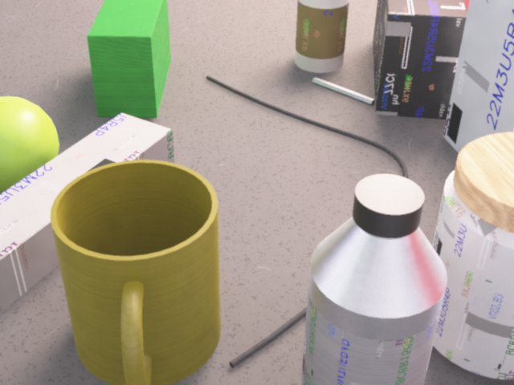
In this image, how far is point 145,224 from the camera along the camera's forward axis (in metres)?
0.442

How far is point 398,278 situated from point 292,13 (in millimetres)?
593

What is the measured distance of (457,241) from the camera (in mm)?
377

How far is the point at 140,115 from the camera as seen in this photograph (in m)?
0.645

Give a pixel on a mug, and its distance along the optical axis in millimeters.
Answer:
(161, 280), 359 millimeters

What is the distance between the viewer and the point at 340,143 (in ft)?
2.024

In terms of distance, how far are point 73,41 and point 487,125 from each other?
452mm

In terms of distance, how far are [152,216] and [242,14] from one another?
465 millimetres

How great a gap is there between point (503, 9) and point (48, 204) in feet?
1.139

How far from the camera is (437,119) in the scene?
652 millimetres

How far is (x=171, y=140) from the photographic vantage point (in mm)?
562

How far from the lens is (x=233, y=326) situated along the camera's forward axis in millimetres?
443

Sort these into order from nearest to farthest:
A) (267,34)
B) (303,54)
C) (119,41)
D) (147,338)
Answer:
(147,338) < (119,41) < (303,54) < (267,34)

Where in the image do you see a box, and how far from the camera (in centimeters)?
(416, 56), 61.8 centimeters

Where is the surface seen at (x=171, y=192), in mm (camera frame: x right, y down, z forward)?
(-51, 0, 425)

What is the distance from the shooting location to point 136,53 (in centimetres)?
60.9

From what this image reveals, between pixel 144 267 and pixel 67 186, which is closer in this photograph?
pixel 144 267

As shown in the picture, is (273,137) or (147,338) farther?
(273,137)

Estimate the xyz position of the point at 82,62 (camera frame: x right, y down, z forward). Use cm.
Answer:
(-17.9, -13.3, 73.5)
